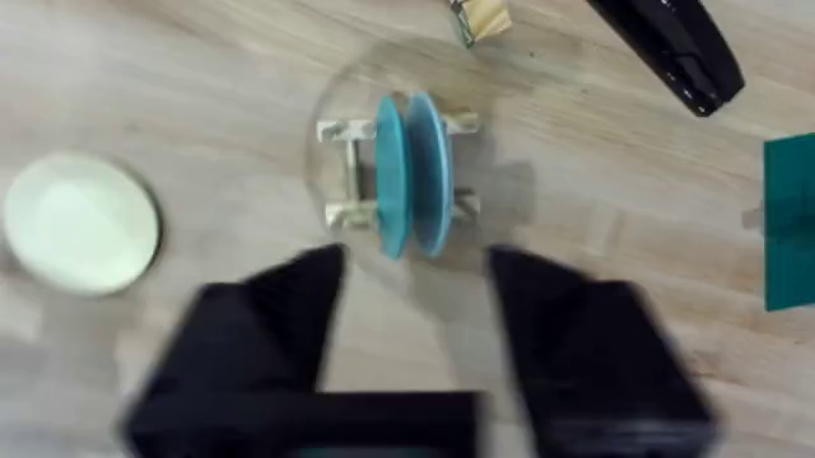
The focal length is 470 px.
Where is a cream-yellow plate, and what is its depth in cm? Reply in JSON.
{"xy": [79, 224], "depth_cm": 37.5}
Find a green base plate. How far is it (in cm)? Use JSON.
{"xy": [790, 218], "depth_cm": 41.5}
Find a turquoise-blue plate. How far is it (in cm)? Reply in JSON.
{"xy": [392, 176], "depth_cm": 30.2}
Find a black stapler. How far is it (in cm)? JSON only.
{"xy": [675, 45], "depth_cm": 34.8}
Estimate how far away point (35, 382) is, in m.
0.41
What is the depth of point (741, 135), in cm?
39.9
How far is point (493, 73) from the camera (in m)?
0.37
